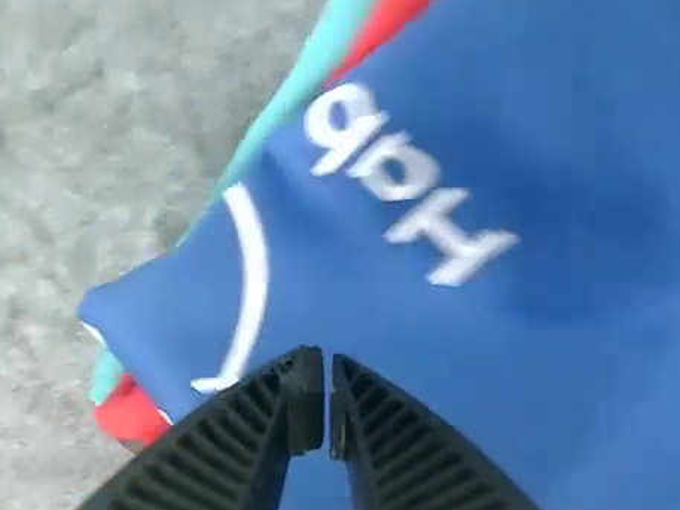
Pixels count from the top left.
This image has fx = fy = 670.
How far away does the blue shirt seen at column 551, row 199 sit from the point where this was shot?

Close to 0.161 m.

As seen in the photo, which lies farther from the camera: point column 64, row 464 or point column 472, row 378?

Looks like point column 64, row 464.

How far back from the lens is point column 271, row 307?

Approximately 0.164 m.

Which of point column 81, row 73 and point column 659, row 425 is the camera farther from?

Point column 81, row 73 is deeper.

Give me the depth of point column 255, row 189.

0.165 m from the camera.

